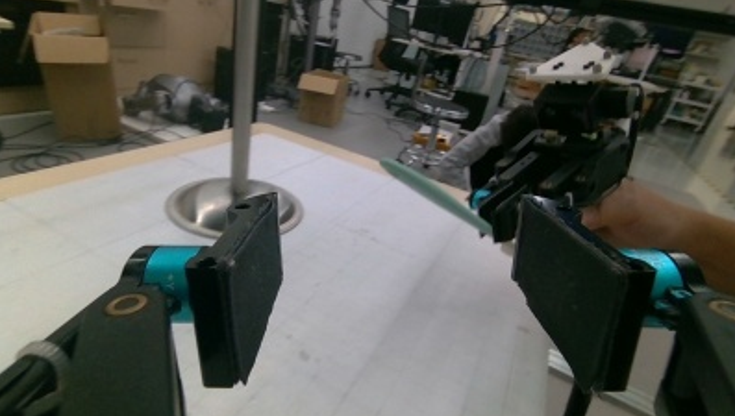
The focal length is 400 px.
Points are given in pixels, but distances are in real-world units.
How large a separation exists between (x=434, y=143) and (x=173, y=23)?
1.928 meters

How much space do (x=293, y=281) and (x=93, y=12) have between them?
266.7 cm

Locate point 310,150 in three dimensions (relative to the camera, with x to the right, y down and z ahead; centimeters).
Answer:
(-9.7, -9.7, 67.6)

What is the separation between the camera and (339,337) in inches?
12.18

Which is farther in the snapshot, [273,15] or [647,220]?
[273,15]

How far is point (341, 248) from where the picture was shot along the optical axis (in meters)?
0.422

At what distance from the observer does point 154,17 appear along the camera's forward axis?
8.245ft

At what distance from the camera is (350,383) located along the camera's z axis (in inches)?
10.77

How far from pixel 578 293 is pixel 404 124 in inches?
142.95

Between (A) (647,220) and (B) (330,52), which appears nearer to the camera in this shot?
(A) (647,220)

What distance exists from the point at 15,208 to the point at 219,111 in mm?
2121

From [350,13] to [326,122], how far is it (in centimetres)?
152.7

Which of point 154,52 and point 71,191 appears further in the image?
point 154,52

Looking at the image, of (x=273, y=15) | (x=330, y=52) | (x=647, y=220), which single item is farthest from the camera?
(x=330, y=52)

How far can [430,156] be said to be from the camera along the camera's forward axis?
2.588 meters

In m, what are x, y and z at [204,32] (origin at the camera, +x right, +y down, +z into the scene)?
(-1.204, -1.297, 2.910)

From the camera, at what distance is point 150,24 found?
250.7 centimetres

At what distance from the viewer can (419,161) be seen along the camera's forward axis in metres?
2.524

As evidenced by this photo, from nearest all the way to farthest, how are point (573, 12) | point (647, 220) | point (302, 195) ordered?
1. point (647, 220)
2. point (302, 195)
3. point (573, 12)

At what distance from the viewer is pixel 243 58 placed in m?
0.386

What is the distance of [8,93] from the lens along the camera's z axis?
192.9 cm

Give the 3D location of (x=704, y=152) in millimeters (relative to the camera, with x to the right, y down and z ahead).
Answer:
(3216, -531, 3870)

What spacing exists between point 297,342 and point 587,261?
0.840 feet
